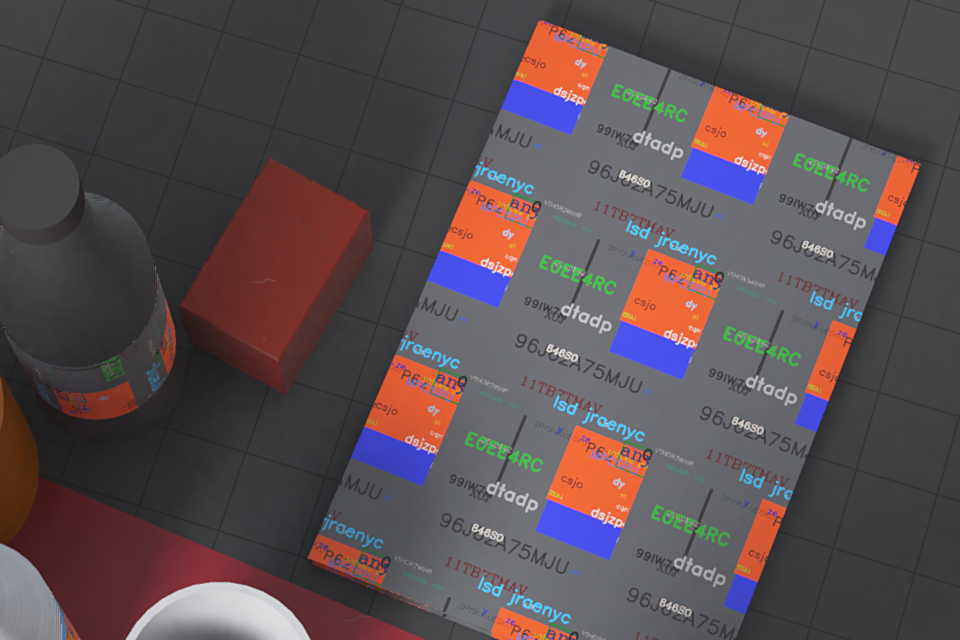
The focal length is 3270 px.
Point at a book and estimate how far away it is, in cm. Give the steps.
Location: (615, 357)
Edge pixels: (423, 290), (811, 441)
Apparent size = sqrt((811 - 423)^2 + (441 - 290)^2) = 416 px
Physical size: about 16.5 cm
Depth = focal length * physical size / apparent size = 3270 * 16.5 / 416 = 129.7 cm
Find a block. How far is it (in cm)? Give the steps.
Location: (277, 275)
Edge pixels: (225, 361), (328, 189)
Apparent size = sqrt((328 - 225)^2 + (361 - 189)^2) = 200 px
Physical size: about 8.1 cm
Depth = focal length * physical size / apparent size = 3270 * 8.1 / 200 = 132.4 cm
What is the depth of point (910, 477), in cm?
129.2
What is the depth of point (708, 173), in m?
1.317
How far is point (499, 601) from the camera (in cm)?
126.8
